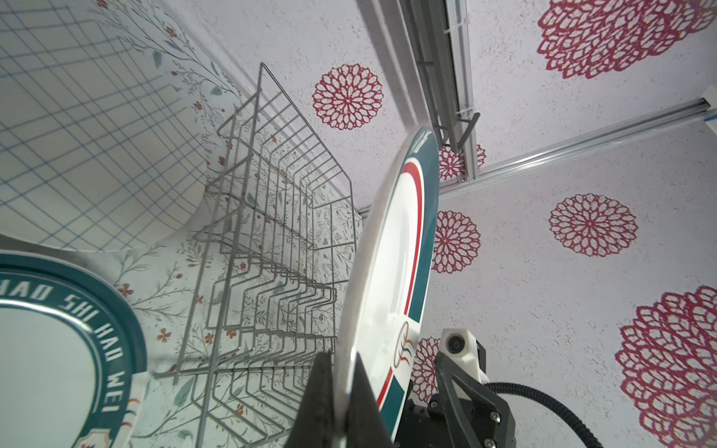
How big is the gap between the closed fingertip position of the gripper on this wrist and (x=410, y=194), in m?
0.108

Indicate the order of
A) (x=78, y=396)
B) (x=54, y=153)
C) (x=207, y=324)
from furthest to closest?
(x=207, y=324) → (x=54, y=153) → (x=78, y=396)

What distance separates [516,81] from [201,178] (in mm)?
681

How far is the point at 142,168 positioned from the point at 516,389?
0.385m

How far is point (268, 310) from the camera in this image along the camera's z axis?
0.428 meters

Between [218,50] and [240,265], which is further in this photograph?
[218,50]

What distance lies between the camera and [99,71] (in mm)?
289

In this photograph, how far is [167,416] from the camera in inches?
10.60

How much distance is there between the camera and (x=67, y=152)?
0.806ft

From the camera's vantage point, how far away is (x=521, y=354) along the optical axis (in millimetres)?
640

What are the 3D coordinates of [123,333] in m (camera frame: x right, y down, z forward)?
(-0.197, 0.096, 0.232)

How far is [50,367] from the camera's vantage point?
0.649 feet

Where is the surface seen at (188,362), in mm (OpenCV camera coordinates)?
(-179, 158, 302)

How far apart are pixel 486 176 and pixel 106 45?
0.935m

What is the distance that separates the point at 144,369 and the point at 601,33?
87.9 centimetres

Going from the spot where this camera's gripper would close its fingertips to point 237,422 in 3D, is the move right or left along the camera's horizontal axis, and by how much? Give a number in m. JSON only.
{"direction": "left", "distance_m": 0.032}

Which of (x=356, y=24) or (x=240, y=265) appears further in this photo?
(x=356, y=24)

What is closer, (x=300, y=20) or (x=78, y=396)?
(x=78, y=396)

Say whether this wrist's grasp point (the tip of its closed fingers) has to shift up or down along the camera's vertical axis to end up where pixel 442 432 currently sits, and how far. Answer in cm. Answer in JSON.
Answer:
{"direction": "down", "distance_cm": 12.5}

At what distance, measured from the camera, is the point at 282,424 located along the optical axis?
0.397m

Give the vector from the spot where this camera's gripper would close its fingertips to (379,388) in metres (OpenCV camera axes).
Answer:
(0.030, 0.055, 0.076)

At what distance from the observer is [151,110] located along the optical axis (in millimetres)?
332

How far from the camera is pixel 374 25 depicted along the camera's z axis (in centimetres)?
47.1

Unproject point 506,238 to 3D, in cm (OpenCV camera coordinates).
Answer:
(51.1, 4.6, 75.1)

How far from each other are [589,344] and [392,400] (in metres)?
0.693

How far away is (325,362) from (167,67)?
1.535 ft

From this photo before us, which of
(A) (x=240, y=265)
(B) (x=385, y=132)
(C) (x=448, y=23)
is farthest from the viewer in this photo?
(B) (x=385, y=132)
